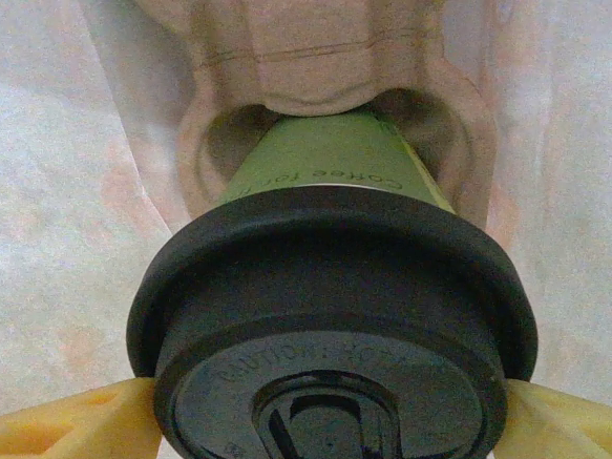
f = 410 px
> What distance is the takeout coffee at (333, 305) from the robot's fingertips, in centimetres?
My estimate: 3.7 centimetres.
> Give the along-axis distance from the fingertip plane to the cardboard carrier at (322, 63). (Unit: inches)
Roughly 2.6 inches ahead of the tips.
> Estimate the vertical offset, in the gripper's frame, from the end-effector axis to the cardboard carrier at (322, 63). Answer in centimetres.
The gripper should go 6.7 centimetres up.
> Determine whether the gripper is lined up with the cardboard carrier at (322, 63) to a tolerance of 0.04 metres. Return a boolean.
False
